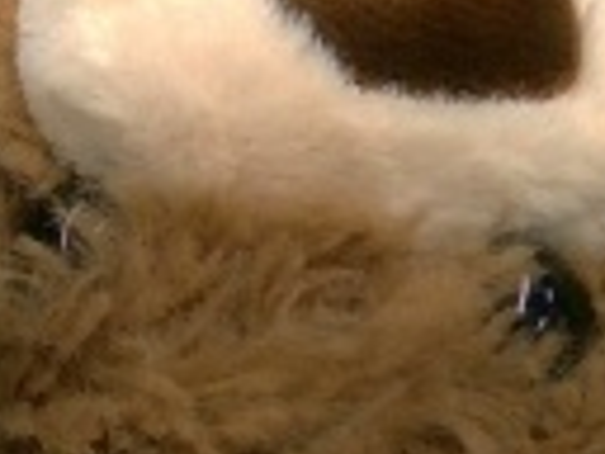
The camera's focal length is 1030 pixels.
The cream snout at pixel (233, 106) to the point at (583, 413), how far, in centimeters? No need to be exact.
4 centimeters.

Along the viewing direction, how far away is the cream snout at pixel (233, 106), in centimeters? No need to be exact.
8 centimeters.

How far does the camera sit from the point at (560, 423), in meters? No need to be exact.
0.09 meters.

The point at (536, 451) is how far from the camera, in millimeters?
87 millimeters.

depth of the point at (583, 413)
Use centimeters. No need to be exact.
9 centimeters.

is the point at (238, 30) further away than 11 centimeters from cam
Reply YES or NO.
NO.

